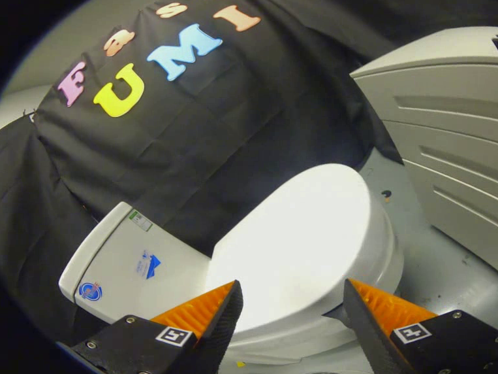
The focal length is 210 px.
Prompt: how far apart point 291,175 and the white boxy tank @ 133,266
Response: About 84.1 cm

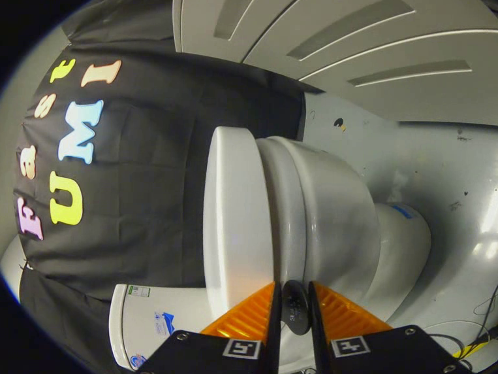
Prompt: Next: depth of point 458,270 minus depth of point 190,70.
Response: About -61.8 cm

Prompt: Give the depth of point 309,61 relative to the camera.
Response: About 22.7 cm

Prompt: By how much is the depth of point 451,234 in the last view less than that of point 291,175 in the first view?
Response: 77.6 cm

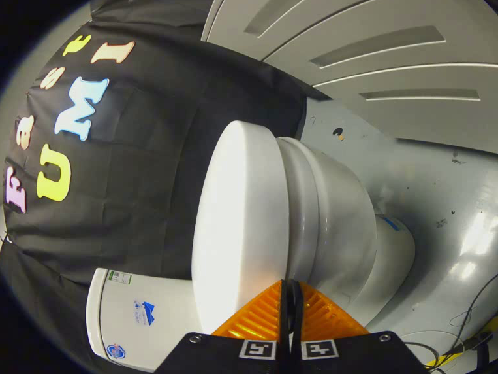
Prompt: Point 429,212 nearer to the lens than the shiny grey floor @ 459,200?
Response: No

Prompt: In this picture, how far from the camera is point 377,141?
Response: About 48.7 cm

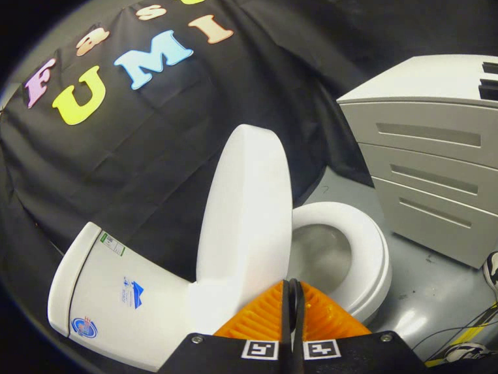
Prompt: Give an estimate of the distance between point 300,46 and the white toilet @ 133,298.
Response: About 115.4 cm

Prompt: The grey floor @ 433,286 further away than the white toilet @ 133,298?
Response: Yes

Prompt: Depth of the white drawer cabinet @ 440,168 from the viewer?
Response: About 25.8 cm

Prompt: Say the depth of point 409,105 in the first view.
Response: About 22.3 cm

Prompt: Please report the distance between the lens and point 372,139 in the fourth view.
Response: About 36.6 cm

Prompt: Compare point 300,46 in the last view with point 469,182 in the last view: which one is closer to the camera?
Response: Point 469,182 in the last view

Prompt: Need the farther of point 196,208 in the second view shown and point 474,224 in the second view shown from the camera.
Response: Point 196,208 in the second view shown

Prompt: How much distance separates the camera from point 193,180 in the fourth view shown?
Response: About 95.3 cm

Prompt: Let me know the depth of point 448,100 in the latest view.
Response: About 16.6 cm

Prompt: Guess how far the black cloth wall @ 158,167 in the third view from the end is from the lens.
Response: About 90.4 cm

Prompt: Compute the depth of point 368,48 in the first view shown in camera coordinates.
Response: About 58.7 cm

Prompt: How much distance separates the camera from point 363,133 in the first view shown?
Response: About 95.5 cm

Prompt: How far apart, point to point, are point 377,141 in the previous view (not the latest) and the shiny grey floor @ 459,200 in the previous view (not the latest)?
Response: About 28.9 cm

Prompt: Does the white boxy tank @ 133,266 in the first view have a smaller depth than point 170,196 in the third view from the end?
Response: Yes

